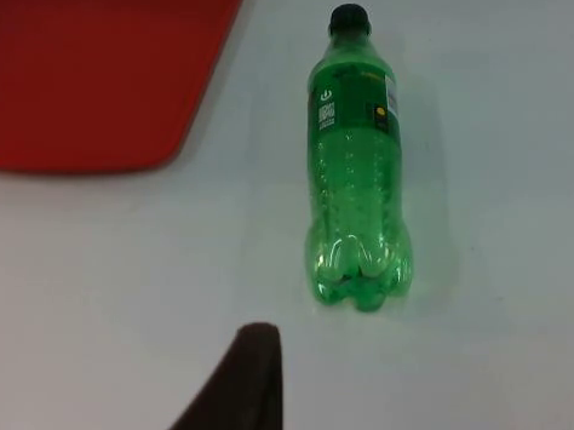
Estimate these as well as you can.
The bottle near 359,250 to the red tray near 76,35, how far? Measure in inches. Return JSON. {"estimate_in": 13.2}
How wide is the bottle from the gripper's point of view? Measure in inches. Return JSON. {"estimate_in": 2.2}
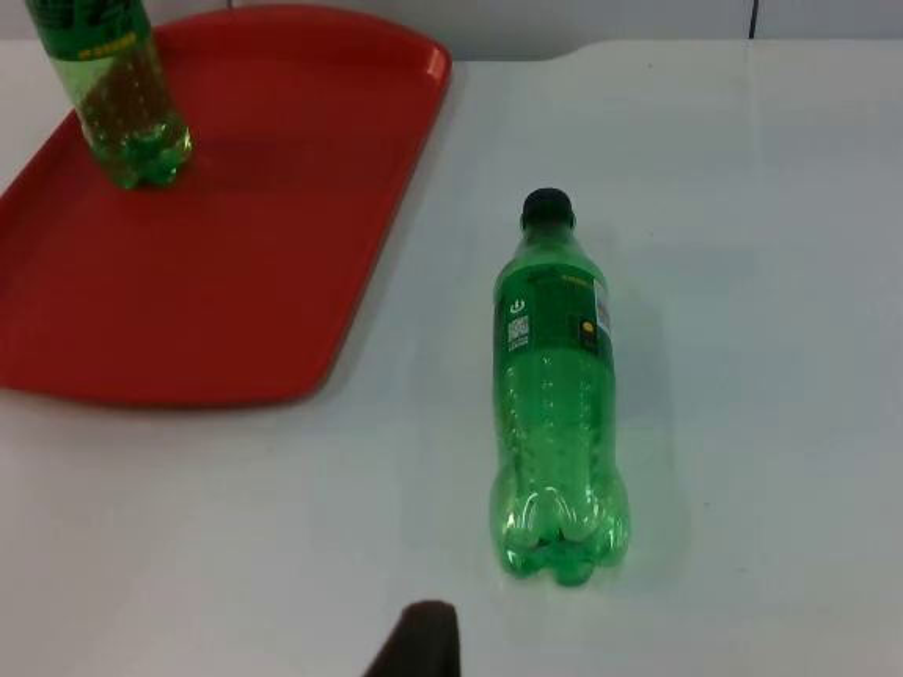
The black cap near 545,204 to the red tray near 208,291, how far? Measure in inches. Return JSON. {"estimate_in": 8.2}
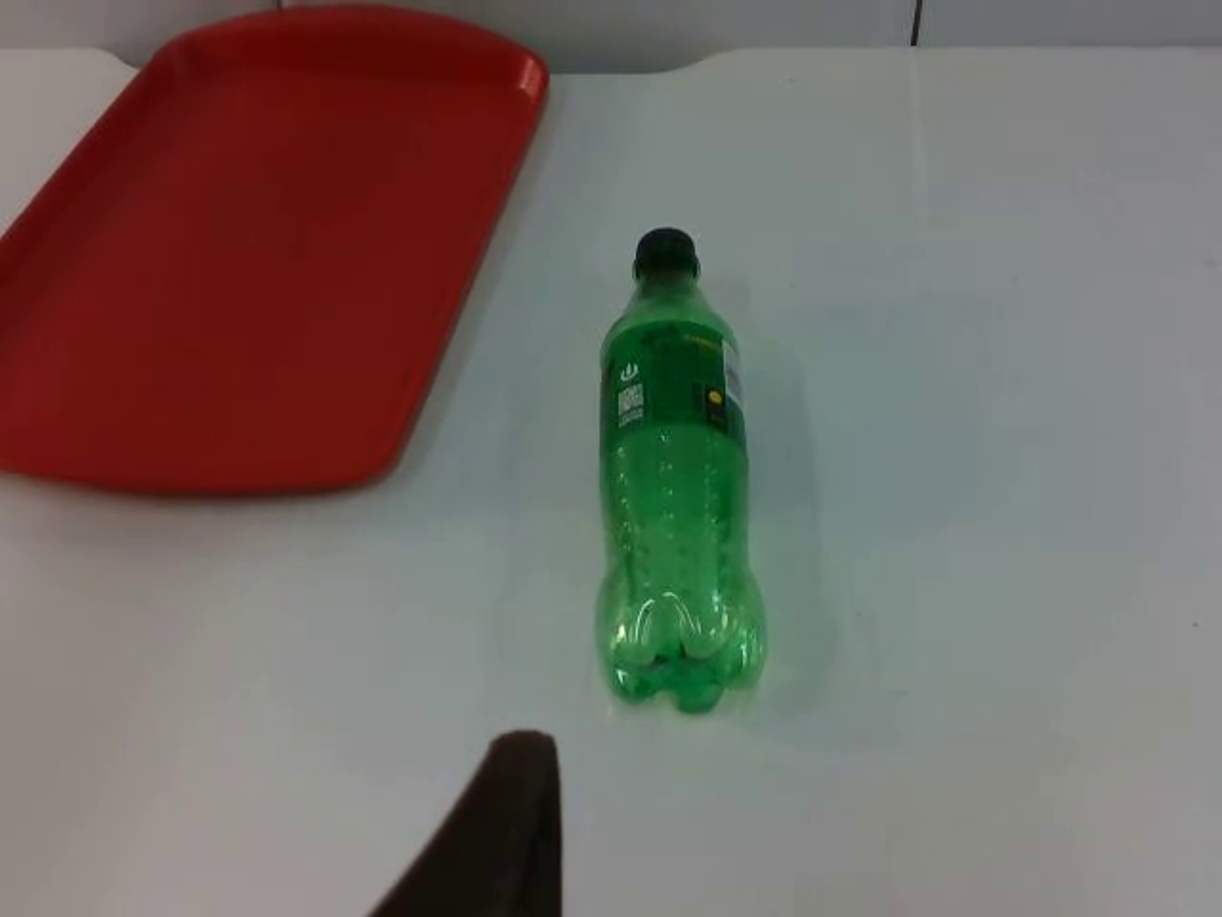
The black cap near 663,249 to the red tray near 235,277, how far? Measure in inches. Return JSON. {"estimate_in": 9.1}
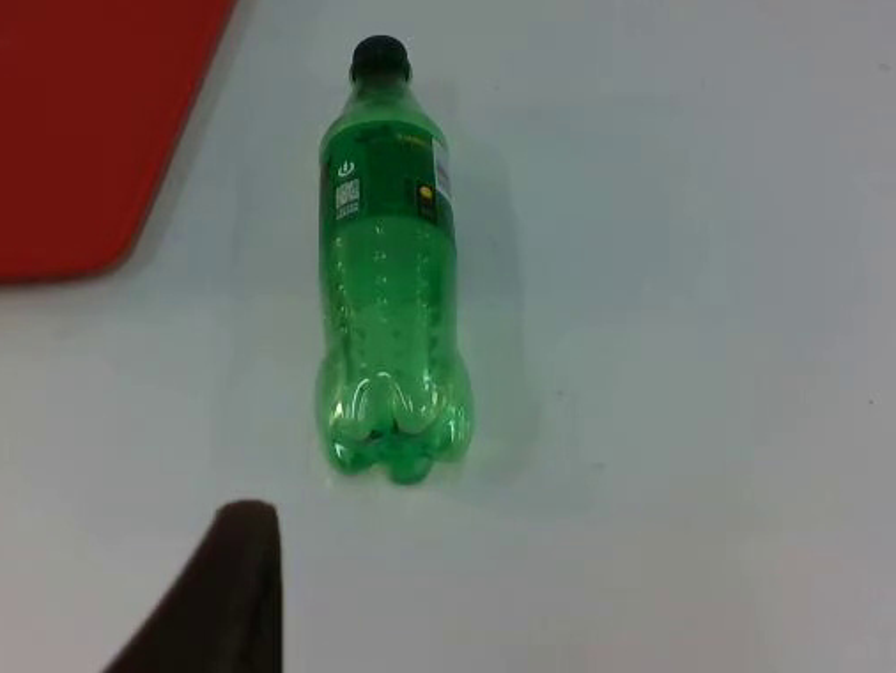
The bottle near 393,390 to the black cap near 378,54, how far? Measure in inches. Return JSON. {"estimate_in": 8.0}
